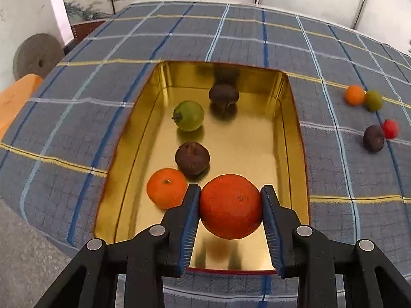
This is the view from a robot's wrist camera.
Hey, how wide's the green fruit at x=189, y=115? Measure in inches. Use a full sentence.
The green fruit at x=189, y=115 is approximately 1.4 in in width.
